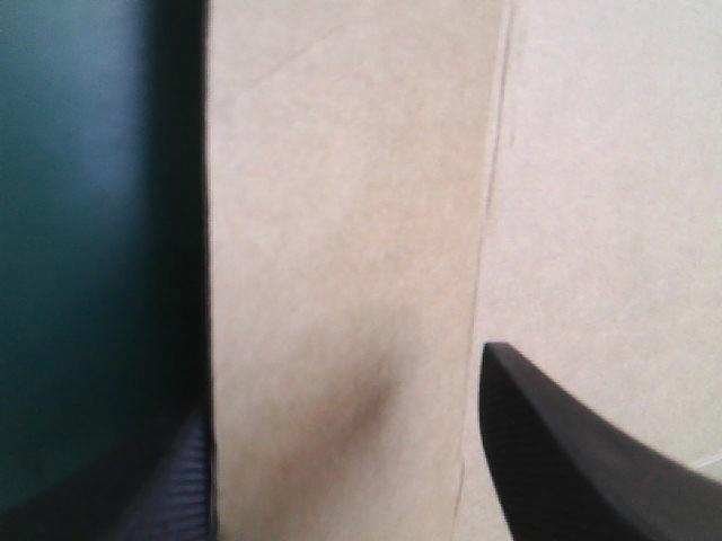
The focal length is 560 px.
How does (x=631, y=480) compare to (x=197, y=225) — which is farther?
(x=197, y=225)

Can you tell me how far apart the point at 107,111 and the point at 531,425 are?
101mm

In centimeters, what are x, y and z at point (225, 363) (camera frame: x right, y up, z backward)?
(-2.5, -2.3, -10.6)

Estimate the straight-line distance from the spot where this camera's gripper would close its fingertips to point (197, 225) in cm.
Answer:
5.2

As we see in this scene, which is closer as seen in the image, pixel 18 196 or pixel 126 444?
pixel 126 444

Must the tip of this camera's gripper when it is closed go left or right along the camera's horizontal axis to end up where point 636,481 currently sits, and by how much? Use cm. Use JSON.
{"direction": "right", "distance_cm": 3.3}

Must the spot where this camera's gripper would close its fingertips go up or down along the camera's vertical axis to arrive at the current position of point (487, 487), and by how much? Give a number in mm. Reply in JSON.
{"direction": "down", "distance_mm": 50}

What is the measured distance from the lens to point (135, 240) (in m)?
0.120

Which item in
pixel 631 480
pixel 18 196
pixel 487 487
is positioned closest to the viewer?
pixel 631 480

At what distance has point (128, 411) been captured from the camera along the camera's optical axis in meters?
0.126

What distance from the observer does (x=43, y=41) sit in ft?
0.358

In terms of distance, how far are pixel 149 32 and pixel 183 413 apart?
7.6 cm

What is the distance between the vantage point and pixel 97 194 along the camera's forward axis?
11.7cm

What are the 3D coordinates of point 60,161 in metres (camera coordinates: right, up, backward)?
(-0.059, 0.016, -0.112)

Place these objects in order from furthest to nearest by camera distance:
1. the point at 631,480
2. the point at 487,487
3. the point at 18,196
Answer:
the point at 487,487 > the point at 18,196 > the point at 631,480

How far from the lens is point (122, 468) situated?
0.076 m

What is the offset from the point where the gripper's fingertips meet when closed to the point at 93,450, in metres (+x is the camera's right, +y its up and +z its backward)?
(-0.060, -0.014, -0.004)

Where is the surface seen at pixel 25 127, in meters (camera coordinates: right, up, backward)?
(-0.063, 0.022, -0.108)

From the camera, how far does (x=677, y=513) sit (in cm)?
6.1

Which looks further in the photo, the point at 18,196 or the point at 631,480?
the point at 18,196

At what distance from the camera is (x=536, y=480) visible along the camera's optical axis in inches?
3.47

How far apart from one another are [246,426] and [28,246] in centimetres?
5.6

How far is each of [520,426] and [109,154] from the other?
9.5 centimetres

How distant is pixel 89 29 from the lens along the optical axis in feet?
0.369

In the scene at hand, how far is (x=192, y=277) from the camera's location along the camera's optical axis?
12.7 cm

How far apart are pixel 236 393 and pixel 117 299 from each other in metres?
0.036
